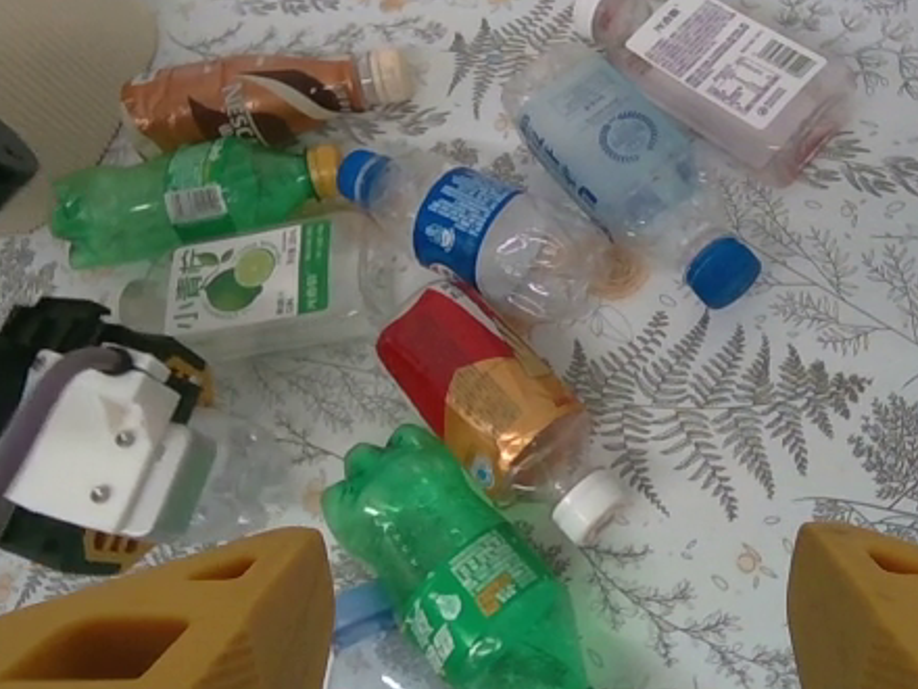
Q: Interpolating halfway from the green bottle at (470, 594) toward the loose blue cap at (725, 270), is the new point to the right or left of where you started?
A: right
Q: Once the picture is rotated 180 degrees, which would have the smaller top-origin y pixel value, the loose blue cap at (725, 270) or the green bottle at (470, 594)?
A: the green bottle
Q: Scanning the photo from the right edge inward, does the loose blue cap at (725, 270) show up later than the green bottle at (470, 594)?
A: no
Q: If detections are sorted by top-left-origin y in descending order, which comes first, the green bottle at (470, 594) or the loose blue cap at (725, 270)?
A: the green bottle
